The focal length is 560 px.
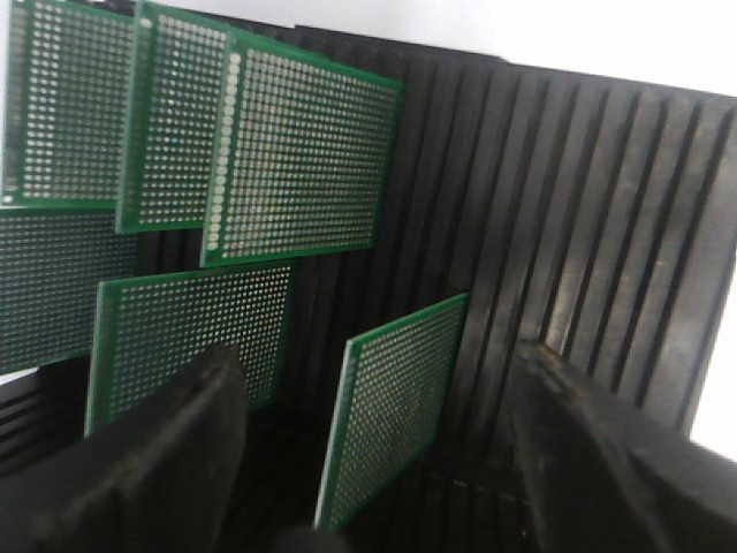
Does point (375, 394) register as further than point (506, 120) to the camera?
No

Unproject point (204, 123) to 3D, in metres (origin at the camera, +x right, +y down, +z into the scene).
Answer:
(-0.048, -0.037, 0.163)

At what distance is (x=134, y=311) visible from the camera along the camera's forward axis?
0.16 metres

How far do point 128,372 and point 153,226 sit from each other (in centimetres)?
4.5

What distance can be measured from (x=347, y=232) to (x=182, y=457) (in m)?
0.12

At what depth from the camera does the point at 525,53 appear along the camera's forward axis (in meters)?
0.22

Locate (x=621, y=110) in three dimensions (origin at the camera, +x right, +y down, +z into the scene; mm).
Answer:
(82, -46, 186)

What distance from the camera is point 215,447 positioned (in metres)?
0.10

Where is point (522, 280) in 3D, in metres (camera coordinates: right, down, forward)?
(0.054, 0.011, 0.202)

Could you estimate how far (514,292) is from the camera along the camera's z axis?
0.20 meters

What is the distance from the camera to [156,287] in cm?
16.8

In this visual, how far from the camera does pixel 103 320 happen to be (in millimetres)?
159

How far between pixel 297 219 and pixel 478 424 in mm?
105

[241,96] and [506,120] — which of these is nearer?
[241,96]

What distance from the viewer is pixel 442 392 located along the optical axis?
0.21 metres

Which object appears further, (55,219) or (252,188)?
(55,219)

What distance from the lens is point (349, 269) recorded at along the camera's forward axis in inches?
8.53

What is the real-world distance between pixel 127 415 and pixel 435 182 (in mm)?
143

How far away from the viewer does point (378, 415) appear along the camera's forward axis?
16.7 centimetres

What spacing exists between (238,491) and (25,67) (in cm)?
14.1

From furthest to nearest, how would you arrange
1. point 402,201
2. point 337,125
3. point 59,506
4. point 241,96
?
point 402,201, point 337,125, point 241,96, point 59,506

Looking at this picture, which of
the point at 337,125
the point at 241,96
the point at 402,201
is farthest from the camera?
the point at 402,201

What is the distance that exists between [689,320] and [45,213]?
217mm
